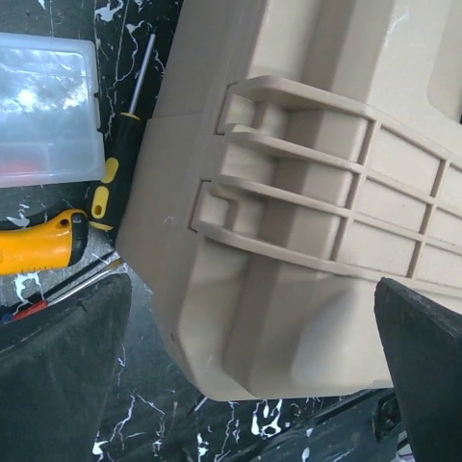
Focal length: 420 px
Imagine wiping the image blank with a sideways stroke beginning at the right border. Does the yellow-black screwdriver at pixel <110, 197> vanish ahead of the centre point?
no
Using clock directions with 12 straight ahead, is the yellow-black screwdriver at pixel <110, 197> nearer 9 o'clock or 3 o'clock for someone in front of the camera facing it?
3 o'clock
